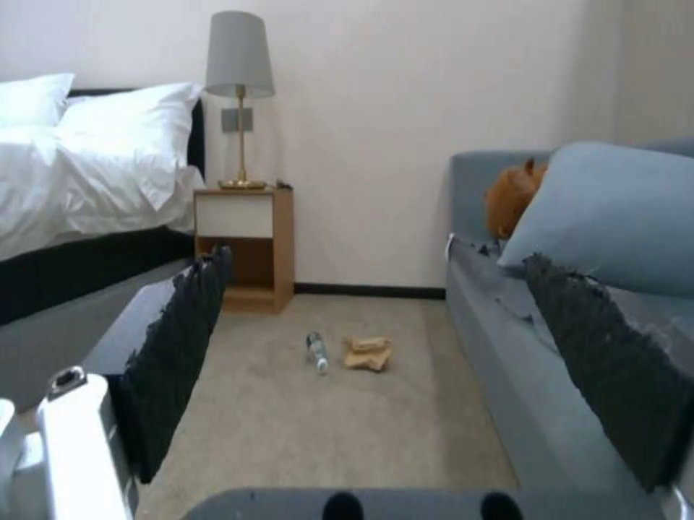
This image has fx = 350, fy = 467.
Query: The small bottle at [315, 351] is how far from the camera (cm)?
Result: 119.3
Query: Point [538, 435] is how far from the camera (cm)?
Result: 52.0
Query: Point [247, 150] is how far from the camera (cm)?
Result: 193.3
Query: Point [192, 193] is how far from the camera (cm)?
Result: 163.1
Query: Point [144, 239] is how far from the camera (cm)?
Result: 141.2
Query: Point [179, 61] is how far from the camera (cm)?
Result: 189.8
